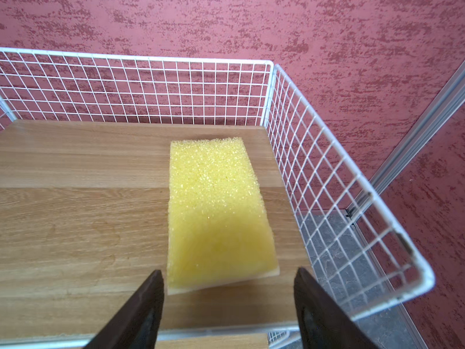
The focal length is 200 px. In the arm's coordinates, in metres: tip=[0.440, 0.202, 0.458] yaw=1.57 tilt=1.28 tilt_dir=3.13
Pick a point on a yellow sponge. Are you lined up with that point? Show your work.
Yellow sponge: pixel (221, 250)
Going straight down, the gripper lands at: (222, 303)
Gap right in the picture: about -0.002 m
Gap up in the picture: about 0.020 m
Picture right, in the arm's axes = (cos(yaw), sin(yaw)) = (cos(1.57), sin(1.57)) = (0.001, 1.000)
Picture up, in the arm's axes = (-sin(yaw), cos(yaw)) = (-1.000, 0.001)
Move = gap right * picture right + gap up * picture up = -0.002 * (0.001, 1.000) + 0.020 * (-1.000, 0.001) = (-0.020, -0.002) m
Goal = tip + move = (0.440, 0.202) + (-0.020, -0.002) = (0.420, 0.200) m
Length of the move = sqrt((-0.020)^2 + (-0.002)^2) = 0.02010 m
Lined up (within 0.02 m)? 0.02010 >= 0.02, so no
